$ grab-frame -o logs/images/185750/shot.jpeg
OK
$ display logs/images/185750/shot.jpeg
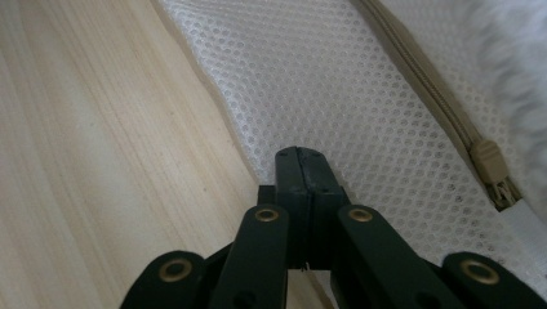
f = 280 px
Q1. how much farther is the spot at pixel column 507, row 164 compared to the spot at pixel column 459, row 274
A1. It's 1.9 in deeper.

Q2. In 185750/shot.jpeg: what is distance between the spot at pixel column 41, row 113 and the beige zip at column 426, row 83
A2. Somewhere around 6.2 in.

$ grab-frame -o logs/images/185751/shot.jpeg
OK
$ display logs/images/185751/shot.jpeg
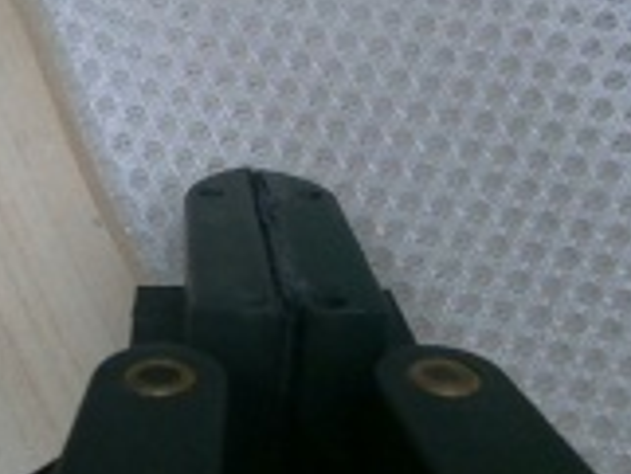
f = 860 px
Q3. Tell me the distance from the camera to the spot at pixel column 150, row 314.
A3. 3.1 in, roughly.

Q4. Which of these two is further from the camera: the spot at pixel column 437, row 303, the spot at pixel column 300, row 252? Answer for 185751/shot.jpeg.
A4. It would be the spot at pixel column 437, row 303.

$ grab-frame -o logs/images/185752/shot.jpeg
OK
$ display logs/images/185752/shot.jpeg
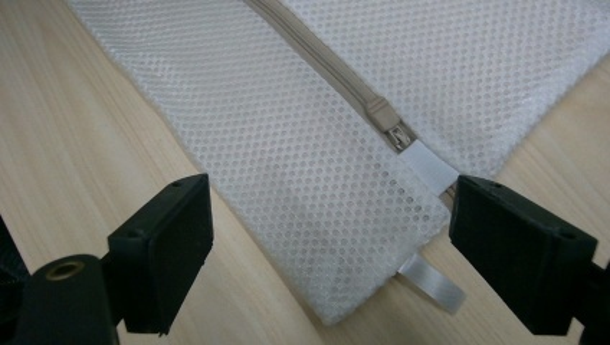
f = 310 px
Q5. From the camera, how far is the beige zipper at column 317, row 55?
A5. The beige zipper at column 317, row 55 sits about 6.3 in away.

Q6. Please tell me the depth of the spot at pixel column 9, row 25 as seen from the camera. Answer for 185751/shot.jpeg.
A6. Estimated at 4.5 in.

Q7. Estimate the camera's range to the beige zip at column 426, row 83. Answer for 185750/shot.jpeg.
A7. It's about 4.1 in away.

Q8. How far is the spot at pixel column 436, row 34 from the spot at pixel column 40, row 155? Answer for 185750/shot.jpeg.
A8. About 6.8 in, straight-line.

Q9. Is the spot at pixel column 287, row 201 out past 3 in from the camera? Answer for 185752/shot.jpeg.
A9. Yes.

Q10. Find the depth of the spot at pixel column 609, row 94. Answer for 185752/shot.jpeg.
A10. Estimated at 5.6 in.

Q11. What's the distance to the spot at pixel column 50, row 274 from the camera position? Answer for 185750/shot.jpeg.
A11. I'd say 4.2 in.

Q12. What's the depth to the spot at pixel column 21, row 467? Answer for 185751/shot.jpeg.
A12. It's about 4.3 in away.

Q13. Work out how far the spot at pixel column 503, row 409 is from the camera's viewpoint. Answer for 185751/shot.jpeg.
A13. Estimated at 2.6 in.

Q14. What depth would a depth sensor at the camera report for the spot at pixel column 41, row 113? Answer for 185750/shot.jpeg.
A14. Close to 4.7 in.

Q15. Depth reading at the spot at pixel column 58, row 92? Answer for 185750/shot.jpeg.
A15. Its depth is about 4.8 in.

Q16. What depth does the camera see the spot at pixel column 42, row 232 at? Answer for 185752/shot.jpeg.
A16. Its depth is about 6.1 in.

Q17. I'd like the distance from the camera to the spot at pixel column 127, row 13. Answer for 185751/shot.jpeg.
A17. It's 4.6 in away.

